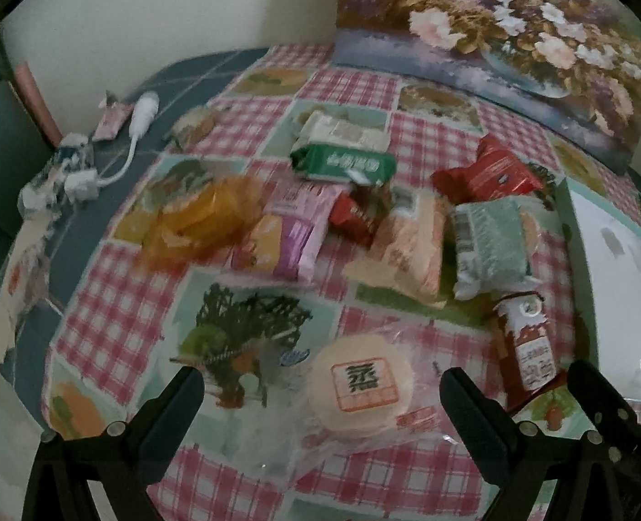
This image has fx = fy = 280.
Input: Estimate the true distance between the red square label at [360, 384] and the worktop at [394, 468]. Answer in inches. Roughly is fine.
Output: 3
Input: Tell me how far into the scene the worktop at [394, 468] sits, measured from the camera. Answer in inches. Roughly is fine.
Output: 5
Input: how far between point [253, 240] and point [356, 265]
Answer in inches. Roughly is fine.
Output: 3
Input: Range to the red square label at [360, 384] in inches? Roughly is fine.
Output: 5
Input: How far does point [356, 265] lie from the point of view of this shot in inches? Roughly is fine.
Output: 7
